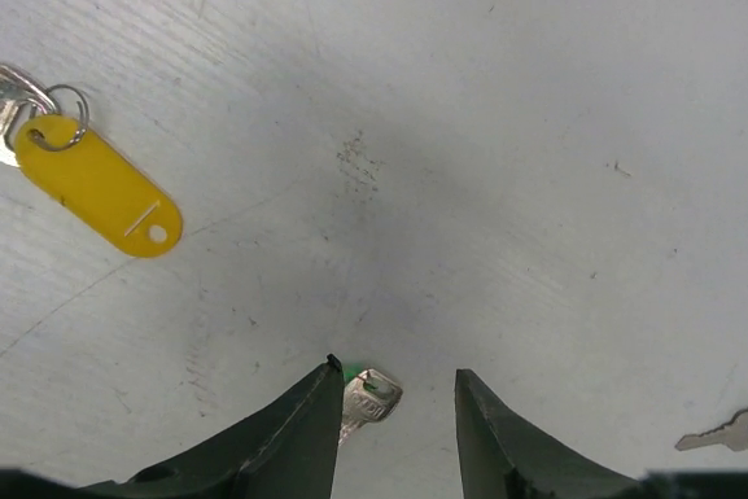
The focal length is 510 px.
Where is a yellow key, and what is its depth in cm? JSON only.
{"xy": [87, 178], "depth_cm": 15.2}
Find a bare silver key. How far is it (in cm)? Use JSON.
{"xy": [742, 433], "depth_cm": 27.4}
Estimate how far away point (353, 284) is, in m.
0.19
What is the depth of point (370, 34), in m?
0.16
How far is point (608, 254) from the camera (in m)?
0.21
